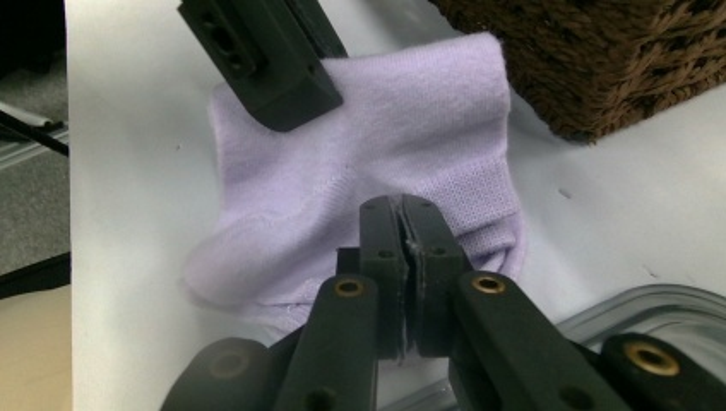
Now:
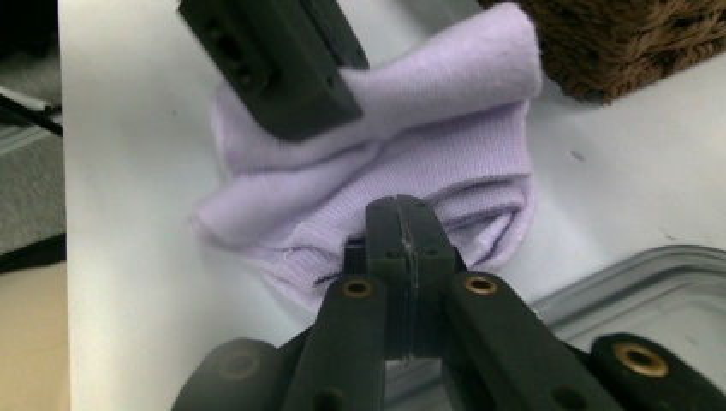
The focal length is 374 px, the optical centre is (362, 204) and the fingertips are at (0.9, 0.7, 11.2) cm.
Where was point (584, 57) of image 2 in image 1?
[569, 100]
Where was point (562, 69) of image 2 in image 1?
[549, 110]
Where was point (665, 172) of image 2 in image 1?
[648, 210]
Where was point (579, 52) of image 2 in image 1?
[565, 95]
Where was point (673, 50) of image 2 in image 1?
[652, 95]
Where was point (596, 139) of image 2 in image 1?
[583, 177]
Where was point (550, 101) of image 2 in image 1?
[538, 140]
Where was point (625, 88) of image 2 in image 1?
[609, 129]
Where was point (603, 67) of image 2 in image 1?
[587, 111]
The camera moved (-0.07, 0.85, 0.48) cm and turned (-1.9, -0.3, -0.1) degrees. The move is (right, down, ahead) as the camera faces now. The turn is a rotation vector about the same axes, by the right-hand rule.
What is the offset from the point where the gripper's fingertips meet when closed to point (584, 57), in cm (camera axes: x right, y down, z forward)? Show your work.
In image 1: (569, 100)
Lens distortion: small
Corrected for the turn = (569, 100) rotated by (1.9, 0.3, 0.1) degrees = (574, 87)
Parallax in y = 87 − 57 = 30 px
Pixels from centre = 87 − 204 = -117 px
Depth = (focal length × move down − pixels from centre × move ahead) ÷ parallax = (374 × 0.85 − (-117) × 0.48) ÷ 30 = (317.9 − (-56.16)) ÷ 30 = 374.06 ÷ 30 = 12.5 cm
Right of the camera = (x − centre x) × depth ÷ focal length = (584 − 362) × 12.5 ÷ 374 = 7.4 cm
Down from the camera = (y − centre y) × depth ÷ focal length = (57 − 204) × 12.5 ÷ 374 = -4.9 cm
From the fingertips = (right, down, depth) − fingertips = (7.4, -4.9, 12.5) − (0.9, 0.7, 11.2) = (6.5, -5.6, 1.3) cm
Would closing now pinch that exact spot? no
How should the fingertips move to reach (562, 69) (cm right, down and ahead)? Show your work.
In image 1: (549, 110)
Lens distortion: small
Corrected for the turn = (549, 110) rotated by (1.9, 0.3, 0.1) degrees = (553, 97)
Parallax in y = 97 − 69 = 28 px
Pixels from centre = 97 − 204 = -107 px
Depth = (focal length × move down − pixels from centre × move ahead) ÷ parallax = (374 × 0.85 − (-107) × 0.48) ÷ 28 = (317.9 − (-51.36)) ÷ 28 = 369.26 ÷ 28 = 13.2 cm
Right of the camera = (x − centre x) × depth ÷ focal length = (562 − 362) × 13.2 ÷ 374 = 7.1 cm
Down from the camera = (y − centre y) × depth ÷ focal length = (69 − 204) × 13.2 ÷ 374 = -4.8 cm
From the fingertips = (right, down, depth) − fingertips = (7.1, -4.8, 13.2) − (0.9, 0.7, 11.2) = (6.2, -5.5, 2.0) cm
Would closing now pinch that exact spot? no
